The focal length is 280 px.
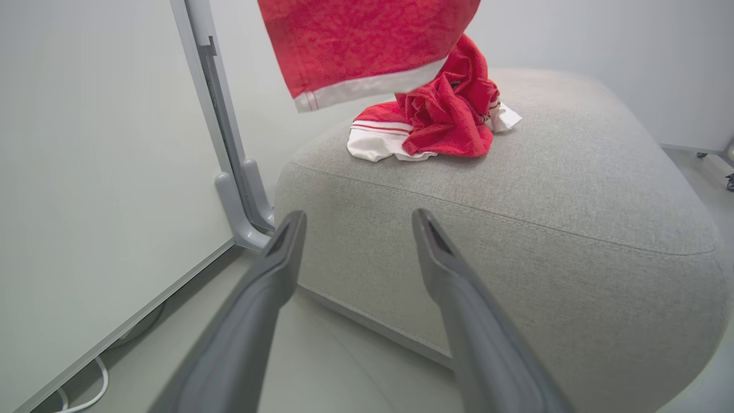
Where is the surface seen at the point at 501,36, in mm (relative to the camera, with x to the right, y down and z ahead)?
(567, -680, 1175)

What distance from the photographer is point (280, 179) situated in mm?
459

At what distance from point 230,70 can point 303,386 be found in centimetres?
62.8

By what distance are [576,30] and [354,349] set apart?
50.10 inches

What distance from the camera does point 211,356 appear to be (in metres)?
0.056

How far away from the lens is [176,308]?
60.8 centimetres

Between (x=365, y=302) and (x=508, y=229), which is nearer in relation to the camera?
(x=508, y=229)

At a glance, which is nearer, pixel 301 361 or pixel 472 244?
pixel 472 244

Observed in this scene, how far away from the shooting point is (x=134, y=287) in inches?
19.55

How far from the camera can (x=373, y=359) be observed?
0.506 m

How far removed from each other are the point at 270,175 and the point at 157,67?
356mm

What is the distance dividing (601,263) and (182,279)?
27.49 inches

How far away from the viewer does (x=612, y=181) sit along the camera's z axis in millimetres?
290

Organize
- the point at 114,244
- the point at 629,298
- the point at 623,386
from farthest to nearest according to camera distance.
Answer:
the point at 114,244
the point at 623,386
the point at 629,298

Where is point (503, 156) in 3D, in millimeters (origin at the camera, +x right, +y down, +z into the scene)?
(166, -50, 342)

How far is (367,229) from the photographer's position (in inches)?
14.20

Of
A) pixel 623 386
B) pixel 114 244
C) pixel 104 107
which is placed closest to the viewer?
pixel 623 386

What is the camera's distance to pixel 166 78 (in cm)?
47.6

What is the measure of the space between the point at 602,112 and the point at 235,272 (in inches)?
32.78

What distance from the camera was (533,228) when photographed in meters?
0.276

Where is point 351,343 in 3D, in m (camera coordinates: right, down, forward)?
(-0.031, 0.279, 0.534)

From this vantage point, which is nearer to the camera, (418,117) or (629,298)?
(629,298)

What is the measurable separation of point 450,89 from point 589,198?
0.188 metres
